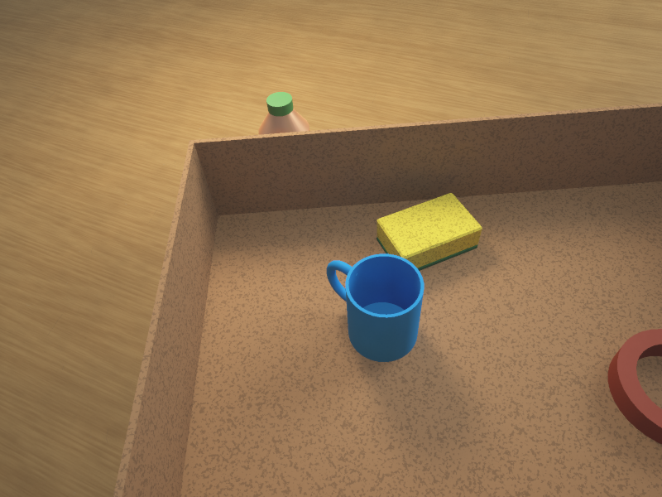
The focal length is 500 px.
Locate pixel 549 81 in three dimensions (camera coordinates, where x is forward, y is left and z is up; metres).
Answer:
(0.808, -0.351, 0.268)

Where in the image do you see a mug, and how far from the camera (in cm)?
(383, 296), 53.7 cm

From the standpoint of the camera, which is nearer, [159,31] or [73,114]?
[73,114]

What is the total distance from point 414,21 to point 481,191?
486mm

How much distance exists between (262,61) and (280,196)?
15.14 inches

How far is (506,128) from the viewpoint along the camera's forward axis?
56.9 cm

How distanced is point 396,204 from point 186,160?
265mm

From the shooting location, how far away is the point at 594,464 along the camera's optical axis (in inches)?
16.98

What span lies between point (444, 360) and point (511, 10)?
774 mm

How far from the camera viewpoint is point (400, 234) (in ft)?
1.853

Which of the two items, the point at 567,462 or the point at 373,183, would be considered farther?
the point at 373,183

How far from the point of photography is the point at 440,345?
512 millimetres

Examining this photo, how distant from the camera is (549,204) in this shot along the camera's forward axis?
63.0 centimetres

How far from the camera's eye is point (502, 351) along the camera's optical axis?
1.654 ft

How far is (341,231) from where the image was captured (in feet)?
2.039

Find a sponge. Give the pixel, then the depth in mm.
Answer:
(429, 232), 564 mm

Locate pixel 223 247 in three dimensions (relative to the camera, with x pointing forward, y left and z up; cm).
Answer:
(61.6, 13.3, 0.2)

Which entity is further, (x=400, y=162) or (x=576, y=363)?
(x=400, y=162)

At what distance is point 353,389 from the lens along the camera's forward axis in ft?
1.600
